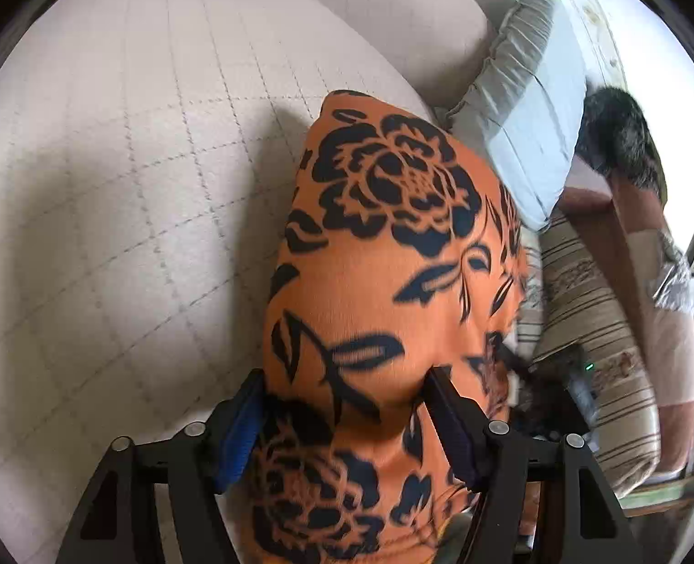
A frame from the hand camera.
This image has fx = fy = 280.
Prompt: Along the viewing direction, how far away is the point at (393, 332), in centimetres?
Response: 10.0 cm

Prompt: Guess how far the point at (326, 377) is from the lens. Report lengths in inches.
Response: 3.7 in

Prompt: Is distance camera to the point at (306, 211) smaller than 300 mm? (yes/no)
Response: yes

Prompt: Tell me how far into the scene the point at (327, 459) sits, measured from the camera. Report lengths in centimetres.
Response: 9.0 cm

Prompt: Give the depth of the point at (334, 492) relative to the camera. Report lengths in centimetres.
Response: 8.6 cm

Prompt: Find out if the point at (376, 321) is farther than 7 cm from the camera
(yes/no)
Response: yes

